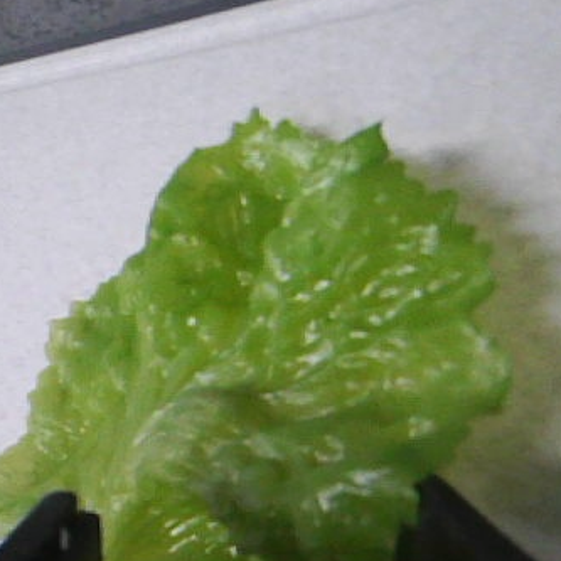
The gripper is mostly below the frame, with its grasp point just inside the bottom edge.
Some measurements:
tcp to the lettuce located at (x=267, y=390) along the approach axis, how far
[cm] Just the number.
3.1

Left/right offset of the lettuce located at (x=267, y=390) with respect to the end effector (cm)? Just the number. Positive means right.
0.4

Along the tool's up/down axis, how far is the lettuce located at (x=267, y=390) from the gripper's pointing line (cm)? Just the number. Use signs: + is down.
-0.9

